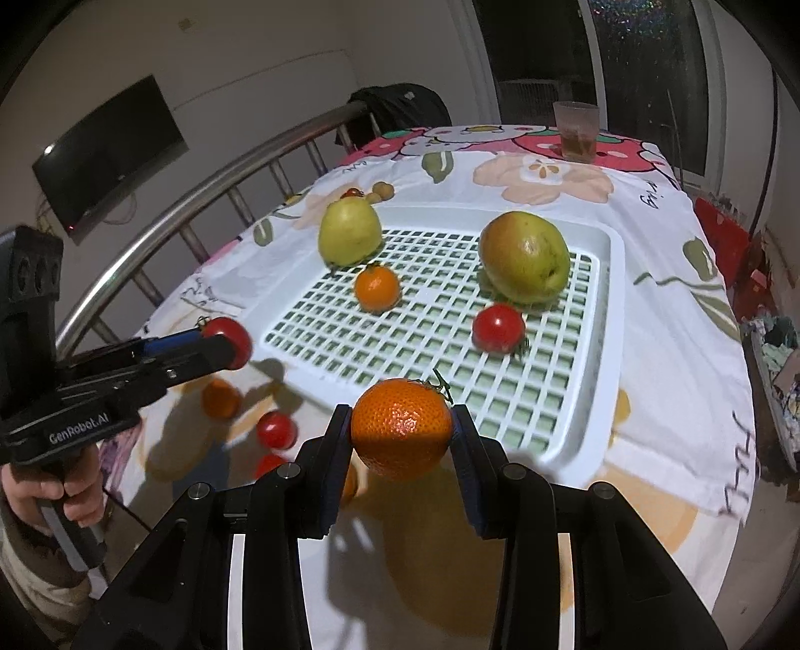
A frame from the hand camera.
1. If pixel rows were numbered from the bottom of the photo upward, which of the cup or the mandarin at x=401, y=423 would sit on a lower-numbered row?
the mandarin
2. Which statement about distance from the camera is true: the mandarin at x=401, y=423 is nearer or the cup is nearer?
the mandarin is nearer
3. If this photo were rotated a quarter turn clockwise, which part would the cup end up in, top or bottom?
bottom
4. A person facing toward the camera: which side of the cup is the mandarin at x=401, y=423 on for them, right or left?
right
